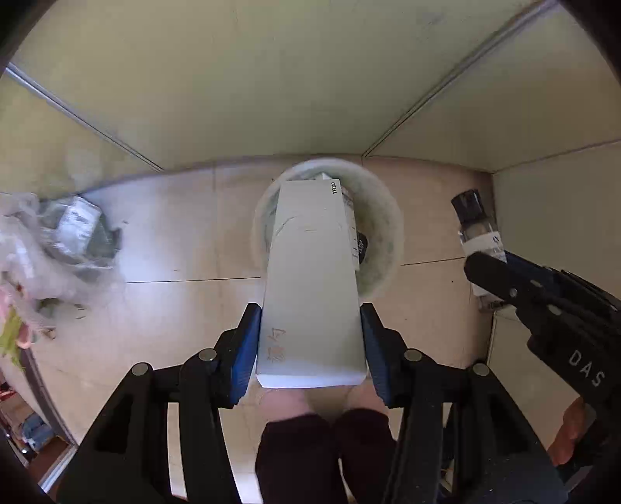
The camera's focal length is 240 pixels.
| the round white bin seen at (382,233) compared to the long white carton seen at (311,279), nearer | the long white carton |
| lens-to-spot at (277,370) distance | 9.3 centimeters |
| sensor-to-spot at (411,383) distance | 6.2 centimeters |
